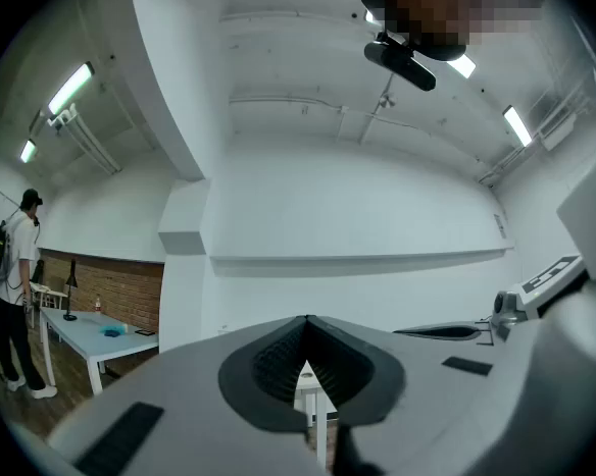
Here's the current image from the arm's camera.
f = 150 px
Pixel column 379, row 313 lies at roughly 1.18 meters from the camera.
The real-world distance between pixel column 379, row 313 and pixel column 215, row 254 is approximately 1.47 meters.
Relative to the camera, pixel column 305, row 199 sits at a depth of 1.37 meters.
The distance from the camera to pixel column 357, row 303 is 1.21 meters.
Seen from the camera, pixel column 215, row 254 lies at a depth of 1.13 meters.
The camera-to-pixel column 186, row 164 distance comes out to 1.01 meters.
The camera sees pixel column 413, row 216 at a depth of 1.40 meters.
